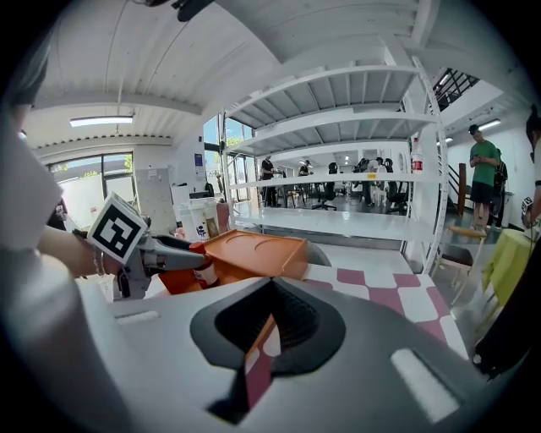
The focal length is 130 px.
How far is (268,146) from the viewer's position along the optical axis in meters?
1.349

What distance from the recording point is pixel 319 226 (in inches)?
37.43

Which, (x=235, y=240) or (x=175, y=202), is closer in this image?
(x=235, y=240)

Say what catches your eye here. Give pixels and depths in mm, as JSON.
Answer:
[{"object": "bottle", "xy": [204, 271], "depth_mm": 209}]

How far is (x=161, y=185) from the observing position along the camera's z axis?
2776 mm

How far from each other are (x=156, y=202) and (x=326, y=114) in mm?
6645

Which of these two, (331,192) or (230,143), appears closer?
(331,192)

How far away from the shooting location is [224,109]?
114.9cm

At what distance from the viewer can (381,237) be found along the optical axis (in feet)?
2.294

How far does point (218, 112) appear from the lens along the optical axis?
2.003m

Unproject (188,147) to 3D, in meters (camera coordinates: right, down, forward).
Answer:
(-2.806, -2.303, 3.605)

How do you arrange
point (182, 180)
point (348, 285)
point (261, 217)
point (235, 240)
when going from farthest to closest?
point (182, 180) > point (261, 217) > point (235, 240) > point (348, 285)

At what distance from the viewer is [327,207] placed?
9.355 feet

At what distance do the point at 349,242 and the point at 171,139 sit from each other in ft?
16.714

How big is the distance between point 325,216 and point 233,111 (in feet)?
4.755

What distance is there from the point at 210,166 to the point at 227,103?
3.234 meters

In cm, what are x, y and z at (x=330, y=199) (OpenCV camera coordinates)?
(124.8, -34.1, 256.3)

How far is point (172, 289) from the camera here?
0.674ft
